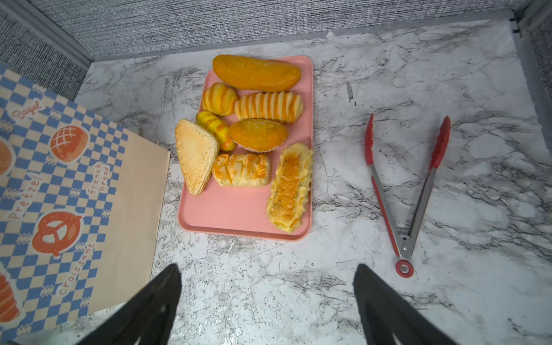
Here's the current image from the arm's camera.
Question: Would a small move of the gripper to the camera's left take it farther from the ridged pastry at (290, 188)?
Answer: yes

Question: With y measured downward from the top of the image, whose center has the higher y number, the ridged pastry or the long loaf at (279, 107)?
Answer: the ridged pastry

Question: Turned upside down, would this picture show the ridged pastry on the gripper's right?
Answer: no

